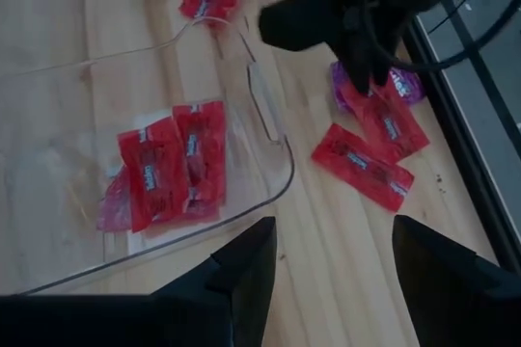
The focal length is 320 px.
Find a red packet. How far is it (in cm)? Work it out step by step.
Position in the image: (343, 153)
Edges: (322, 139), (406, 195)
Size in pixels = √((406 − 322)² + (195 − 139)²) = 101 px
Actual size ≈ 11.1 cm
Distance = focal length × actual size / size in pixels = 320 × 11.1 / 101 = 35.2 cm
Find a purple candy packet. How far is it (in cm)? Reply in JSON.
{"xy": [405, 80], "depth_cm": 38.8}
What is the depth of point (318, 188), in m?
0.34
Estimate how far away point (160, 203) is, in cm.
27.7
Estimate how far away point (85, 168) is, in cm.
30.9
